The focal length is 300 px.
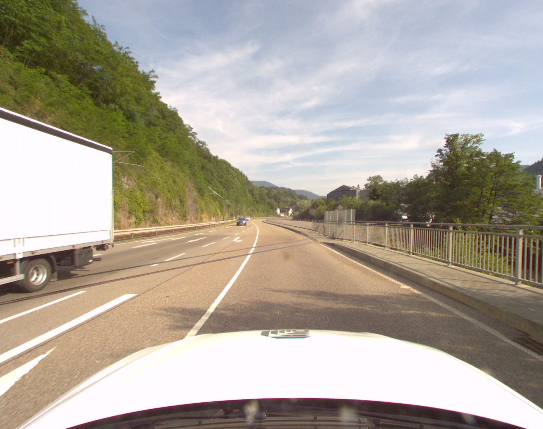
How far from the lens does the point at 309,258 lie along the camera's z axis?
11.4 metres

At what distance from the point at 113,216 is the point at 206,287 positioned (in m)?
4.36

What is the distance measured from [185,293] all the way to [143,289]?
121 cm

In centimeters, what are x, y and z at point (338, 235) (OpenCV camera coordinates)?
(489, 148, 2140)

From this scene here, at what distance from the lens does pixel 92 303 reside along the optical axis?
5.86 metres

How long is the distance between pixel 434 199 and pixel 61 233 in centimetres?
6081

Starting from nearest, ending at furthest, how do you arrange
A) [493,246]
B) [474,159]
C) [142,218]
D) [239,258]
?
1. [493,246]
2. [239,258]
3. [142,218]
4. [474,159]

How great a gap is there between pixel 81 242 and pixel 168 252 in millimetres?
5948

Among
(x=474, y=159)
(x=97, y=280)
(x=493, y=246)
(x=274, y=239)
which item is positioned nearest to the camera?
(x=493, y=246)

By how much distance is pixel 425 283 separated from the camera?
645 centimetres

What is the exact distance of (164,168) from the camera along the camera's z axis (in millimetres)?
50265

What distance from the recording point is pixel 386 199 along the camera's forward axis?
217 ft

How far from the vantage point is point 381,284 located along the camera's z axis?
6.64 meters

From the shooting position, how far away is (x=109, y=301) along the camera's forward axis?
5930mm

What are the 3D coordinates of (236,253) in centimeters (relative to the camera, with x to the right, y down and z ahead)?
(-150, 169, 1322)

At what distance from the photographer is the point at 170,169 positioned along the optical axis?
53.1 metres

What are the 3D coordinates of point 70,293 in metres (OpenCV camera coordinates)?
(-4.37, 1.71, 6.64)

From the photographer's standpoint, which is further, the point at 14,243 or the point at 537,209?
the point at 537,209

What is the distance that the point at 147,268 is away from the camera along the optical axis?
31.3 ft

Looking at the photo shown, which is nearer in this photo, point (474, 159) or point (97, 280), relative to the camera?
point (97, 280)

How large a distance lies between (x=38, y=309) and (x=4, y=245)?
1.42 metres

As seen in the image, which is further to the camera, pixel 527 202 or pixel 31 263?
pixel 527 202

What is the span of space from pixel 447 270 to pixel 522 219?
45208mm
